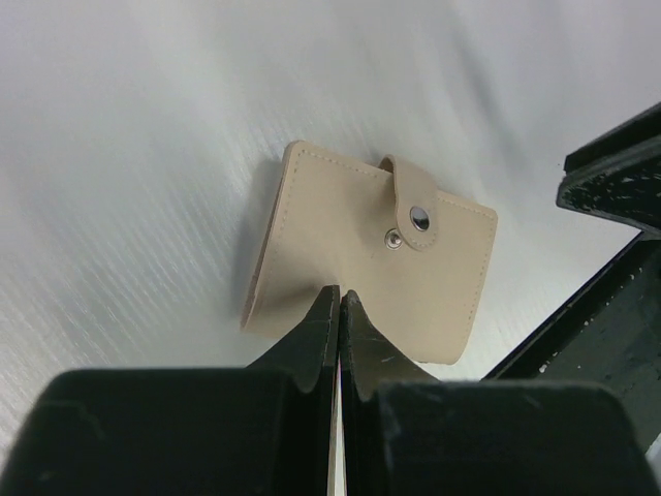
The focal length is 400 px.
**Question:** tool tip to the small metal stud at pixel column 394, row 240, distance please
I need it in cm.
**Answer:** 3.6 centimetres

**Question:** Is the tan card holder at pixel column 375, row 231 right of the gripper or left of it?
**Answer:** Right

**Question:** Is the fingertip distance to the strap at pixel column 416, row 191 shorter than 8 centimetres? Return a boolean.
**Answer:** True

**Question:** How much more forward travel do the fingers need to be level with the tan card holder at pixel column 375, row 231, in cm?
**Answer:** 2.9 centimetres

